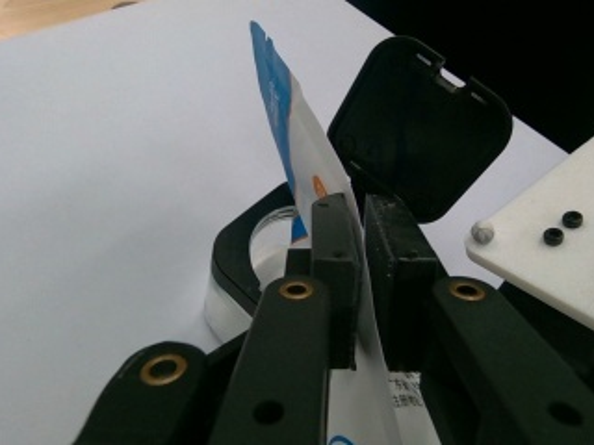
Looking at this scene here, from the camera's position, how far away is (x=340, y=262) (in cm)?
8.2

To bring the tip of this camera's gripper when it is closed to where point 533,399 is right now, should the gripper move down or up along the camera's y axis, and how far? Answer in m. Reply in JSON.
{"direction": "down", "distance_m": 0.021}

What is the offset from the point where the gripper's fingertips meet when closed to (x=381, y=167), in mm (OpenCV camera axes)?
(28, -30, 91)

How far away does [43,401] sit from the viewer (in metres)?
0.202

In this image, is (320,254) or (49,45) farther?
(49,45)

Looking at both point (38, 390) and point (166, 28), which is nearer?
point (38, 390)

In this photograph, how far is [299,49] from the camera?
1.392 feet

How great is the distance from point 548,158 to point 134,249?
0.425 metres

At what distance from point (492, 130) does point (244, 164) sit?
0.197 m

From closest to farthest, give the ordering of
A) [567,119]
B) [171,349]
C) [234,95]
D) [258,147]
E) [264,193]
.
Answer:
[171,349] → [264,193] → [258,147] → [234,95] → [567,119]

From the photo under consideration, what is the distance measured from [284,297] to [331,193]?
0.199 feet

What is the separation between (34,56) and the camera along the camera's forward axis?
326 millimetres

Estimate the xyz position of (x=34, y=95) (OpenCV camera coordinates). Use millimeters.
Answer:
(-194, -94, 305)

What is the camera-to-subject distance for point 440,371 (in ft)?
0.248

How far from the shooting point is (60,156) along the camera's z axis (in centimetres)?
28.1

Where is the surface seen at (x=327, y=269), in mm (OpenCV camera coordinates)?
(6, 10, 82)

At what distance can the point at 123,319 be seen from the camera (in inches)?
9.12

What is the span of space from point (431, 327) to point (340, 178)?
0.058 meters

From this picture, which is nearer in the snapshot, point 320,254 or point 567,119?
point 320,254

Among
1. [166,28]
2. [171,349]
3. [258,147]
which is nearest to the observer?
[171,349]

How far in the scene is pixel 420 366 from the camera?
0.083 m

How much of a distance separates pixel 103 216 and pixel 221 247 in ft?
0.410

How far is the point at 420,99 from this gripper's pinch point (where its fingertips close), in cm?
9.6

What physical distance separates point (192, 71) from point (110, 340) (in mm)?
243

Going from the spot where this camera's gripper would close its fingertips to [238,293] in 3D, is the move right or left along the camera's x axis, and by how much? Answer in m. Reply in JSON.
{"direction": "left", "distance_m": 0.040}

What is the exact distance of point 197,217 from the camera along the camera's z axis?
281mm

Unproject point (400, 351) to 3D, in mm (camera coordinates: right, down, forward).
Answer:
(22, 27, 84)
